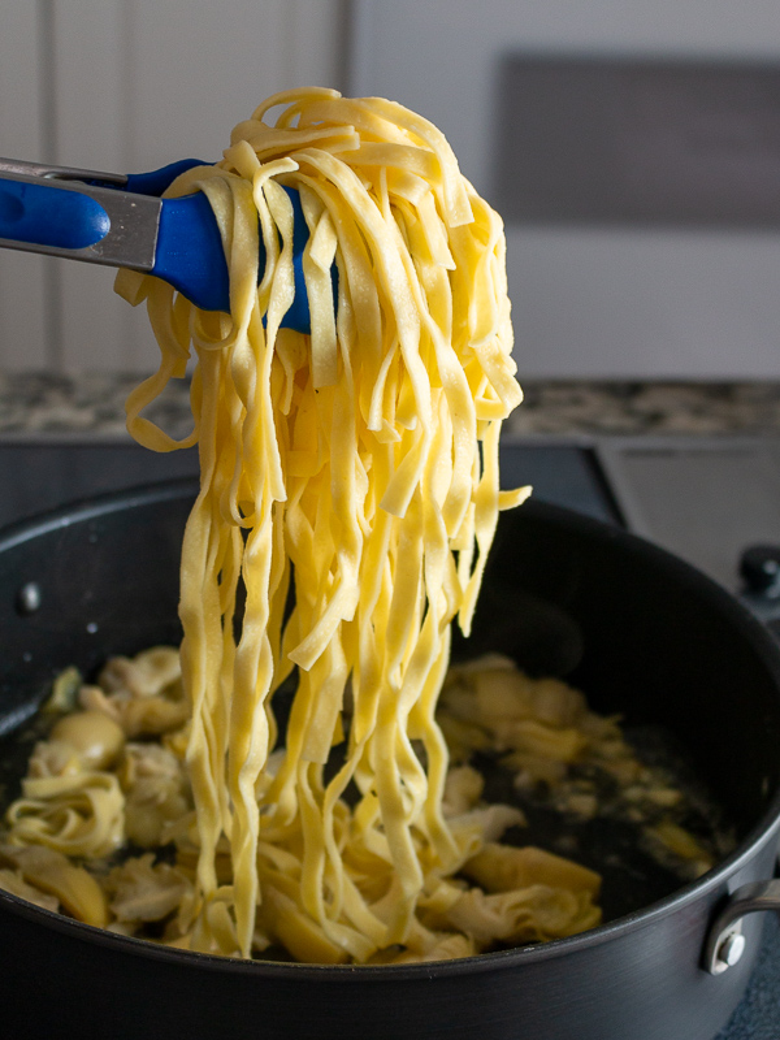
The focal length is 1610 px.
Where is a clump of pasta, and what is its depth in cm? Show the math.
Pixel: (323, 557)
Endpoints: (290, 947), (355, 102)
Size in pixels = sqrt((355 - 290)^2 + (947 - 102)^2) = 847 px
True size ≈ 24.6 cm
Depth = focal length * true size / size in pixels = 1610 * 24.6 / 847 = 46.8 cm
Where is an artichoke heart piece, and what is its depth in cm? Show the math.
Pixel: (528, 870)
Endpoints: (467, 863), (601, 879)
Size in pixels = sqrt((601 - 467)^2 + (879 - 863)^2) = 135 px
True size ≈ 4.4 cm
Depth = focal length * true size / size in pixels = 1610 * 4.4 / 135 = 52.5 cm
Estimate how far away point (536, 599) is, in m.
0.62
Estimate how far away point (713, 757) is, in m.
0.56
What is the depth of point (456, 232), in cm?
44.2
